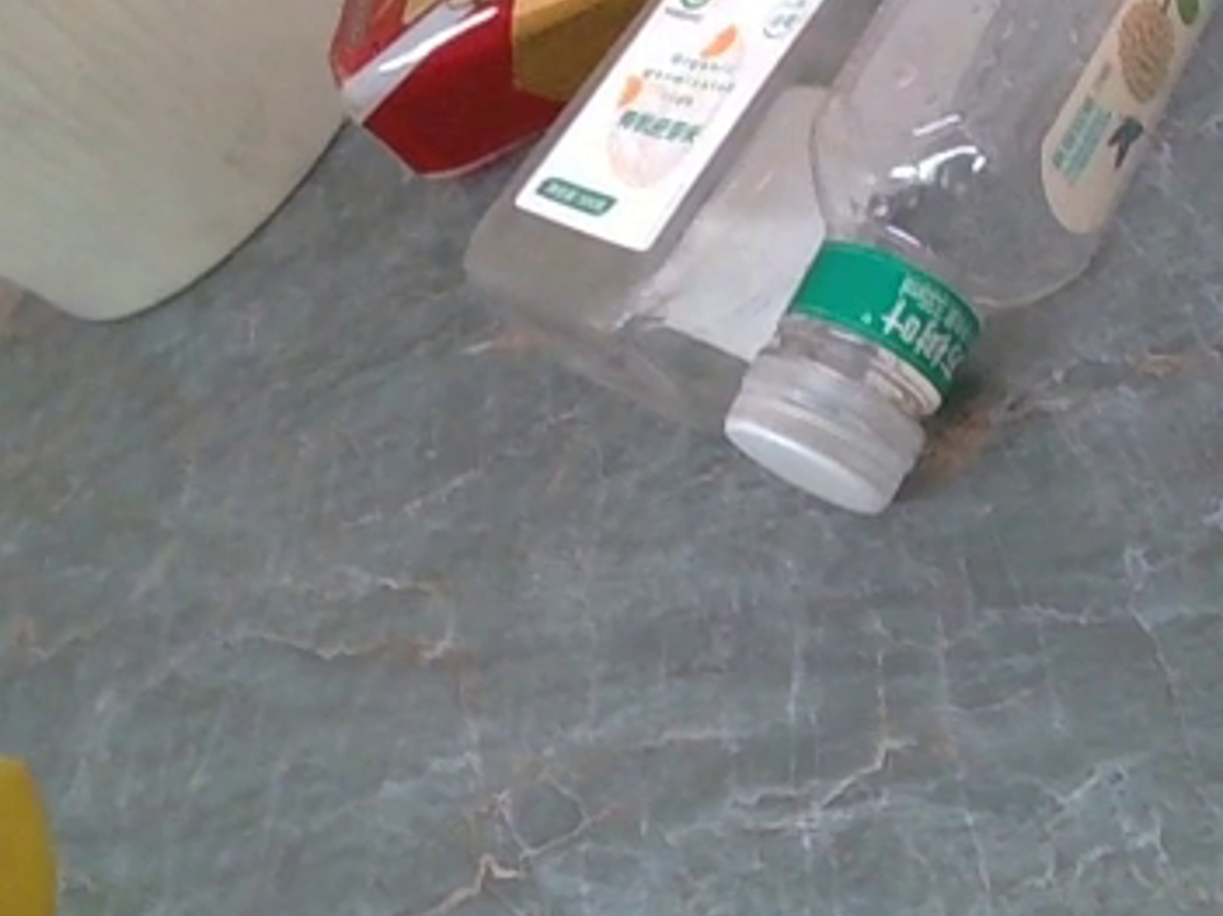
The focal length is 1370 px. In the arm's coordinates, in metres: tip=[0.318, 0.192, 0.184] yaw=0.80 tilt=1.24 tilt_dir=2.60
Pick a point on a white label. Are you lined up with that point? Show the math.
White label: at (674, 130)
Going straight down, the gripper lands: below the picture
Gap right in the picture ≈ -0.086 m
Gap up in the picture ≈ 0.228 m
Picture right, in the arm's axes = (cos(yaw), sin(yaw)) = (cos(0.80), sin(0.80)) = (0.697, 0.717)
Picture up, in the arm's axes = (-sin(yaw), cos(yaw)) = (-0.717, 0.697)
Move = gap right · picture right + gap up · picture up = -0.086 · (0.697, 0.717) + 0.228 · (-0.717, 0.697) = (-0.223, 0.097) m
New position = tip + move = (0.318, 0.192) + (-0.223, 0.097) = (0.095, 0.289) m
Length of the move = √((-0.223)² + 0.097²) = 0.243 m
Lined up (within 0.02 m)? 0.243 ≥ 0.02, so no
